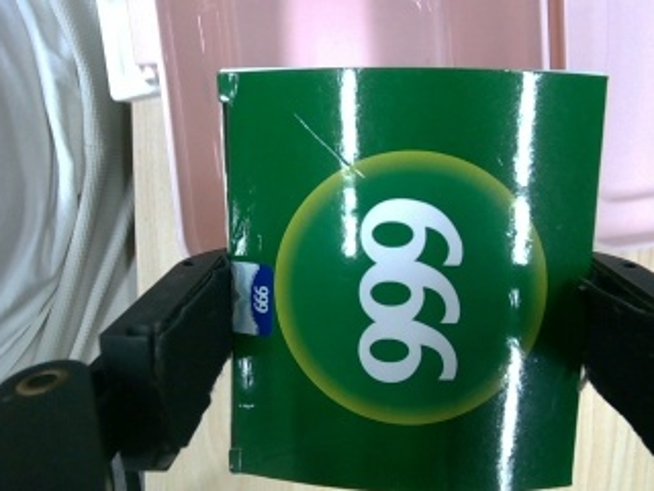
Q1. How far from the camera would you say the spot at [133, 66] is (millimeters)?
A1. 195 millimeters.

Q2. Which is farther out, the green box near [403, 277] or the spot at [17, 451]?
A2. The green box near [403, 277].

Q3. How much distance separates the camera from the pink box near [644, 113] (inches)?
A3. 11.9 inches.

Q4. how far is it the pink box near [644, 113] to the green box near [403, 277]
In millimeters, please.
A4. 325 millimeters.

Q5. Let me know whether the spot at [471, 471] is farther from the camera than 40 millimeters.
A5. Yes.

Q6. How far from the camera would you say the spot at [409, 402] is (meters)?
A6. 0.085 meters.

